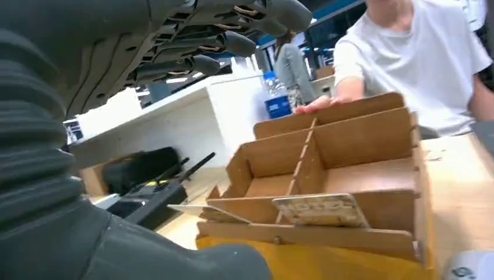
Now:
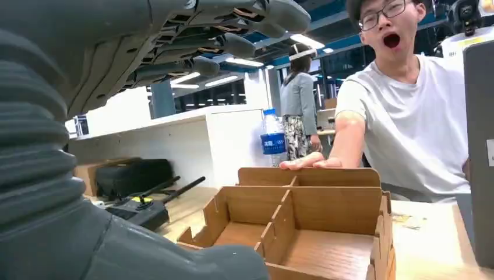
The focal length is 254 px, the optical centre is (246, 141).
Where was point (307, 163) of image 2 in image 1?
[322, 103]
